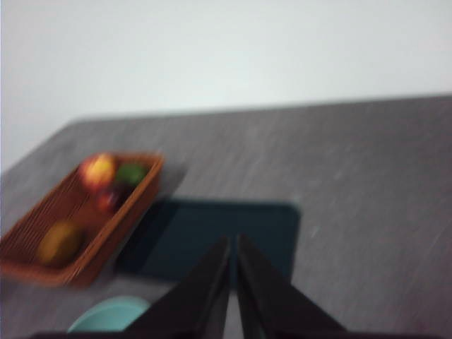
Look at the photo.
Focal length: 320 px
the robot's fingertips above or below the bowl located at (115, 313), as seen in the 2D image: Above.
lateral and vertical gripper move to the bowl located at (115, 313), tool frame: 13.8 centimeters left / 22.6 centimeters down.
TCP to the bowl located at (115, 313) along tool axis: 18.8 centimeters.
